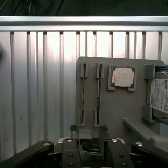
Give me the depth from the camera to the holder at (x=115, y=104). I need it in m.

0.331 metres, roughly.

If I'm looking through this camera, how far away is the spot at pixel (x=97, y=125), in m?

0.312 metres from the camera.

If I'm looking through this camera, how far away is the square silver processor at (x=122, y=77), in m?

I'd estimate 0.317 metres.

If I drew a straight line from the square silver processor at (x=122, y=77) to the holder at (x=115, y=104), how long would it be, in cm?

Somewhere around 6.7 centimetres.

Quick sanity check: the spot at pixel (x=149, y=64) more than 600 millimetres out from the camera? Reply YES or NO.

NO

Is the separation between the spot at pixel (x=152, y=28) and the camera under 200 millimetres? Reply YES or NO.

NO

